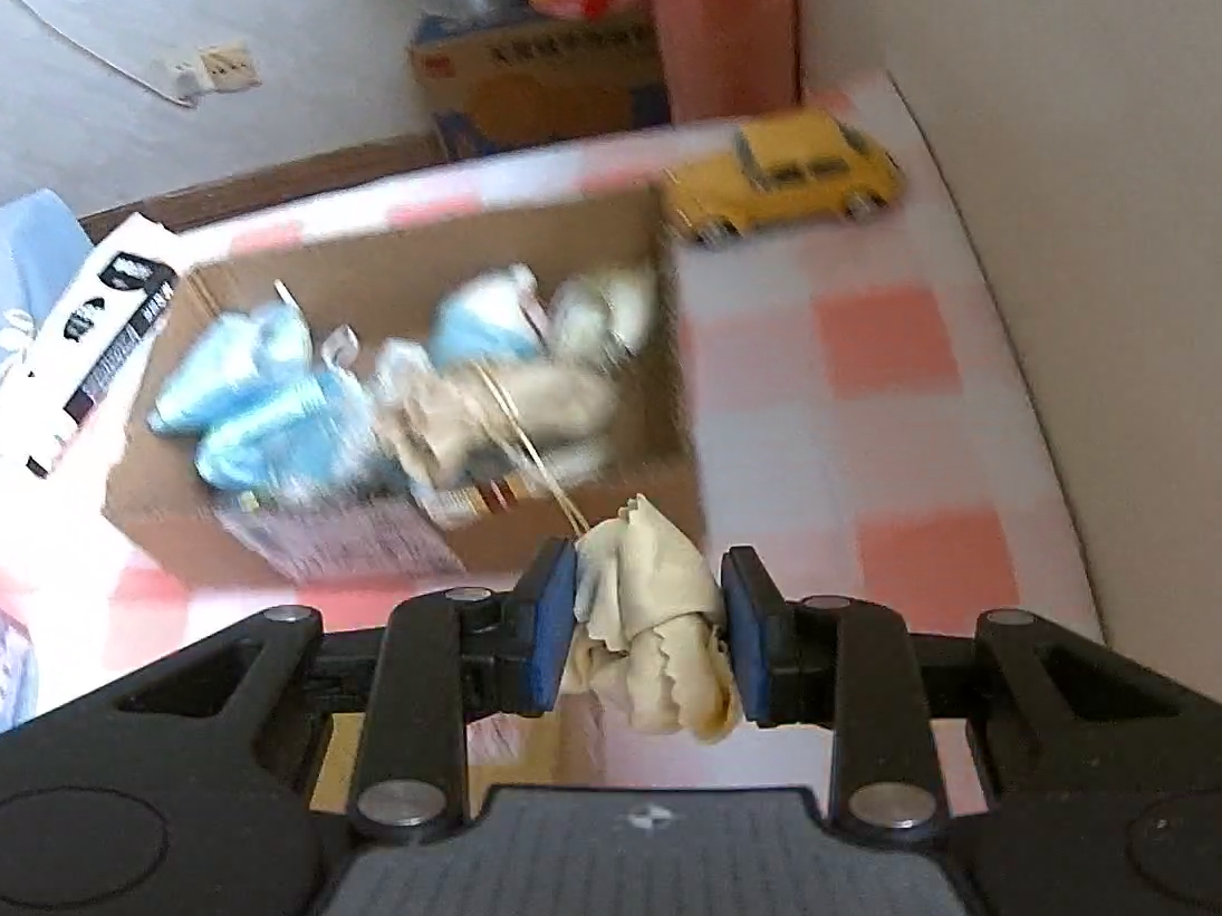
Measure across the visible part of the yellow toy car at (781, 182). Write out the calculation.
Physical size ≈ 5.2 cm
Opposite edges: (770, 116), (788, 220)
Size in pixels = √((788 - 770)² + (220 - 116)²) = 106 px
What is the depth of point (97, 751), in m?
0.059
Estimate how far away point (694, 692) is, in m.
0.120
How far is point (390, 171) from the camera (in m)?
1.369
